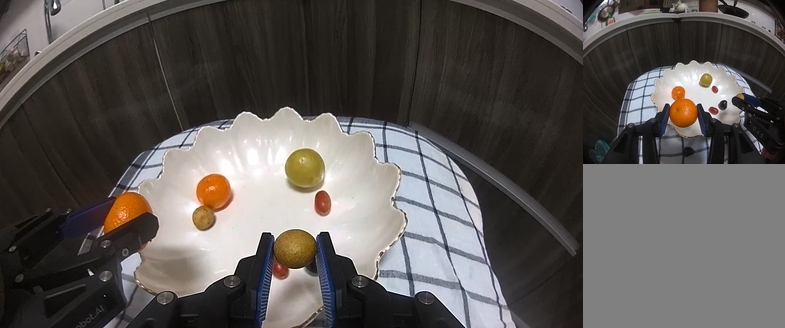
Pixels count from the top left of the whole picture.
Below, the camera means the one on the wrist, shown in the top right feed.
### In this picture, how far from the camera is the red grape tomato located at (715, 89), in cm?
26.4 cm

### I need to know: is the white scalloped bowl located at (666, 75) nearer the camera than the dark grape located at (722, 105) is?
no

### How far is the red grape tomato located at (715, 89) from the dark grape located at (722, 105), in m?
0.072 m

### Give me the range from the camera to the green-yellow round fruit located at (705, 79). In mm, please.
268 mm

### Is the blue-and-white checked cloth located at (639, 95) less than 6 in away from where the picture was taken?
no

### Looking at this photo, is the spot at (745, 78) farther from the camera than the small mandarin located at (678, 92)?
yes

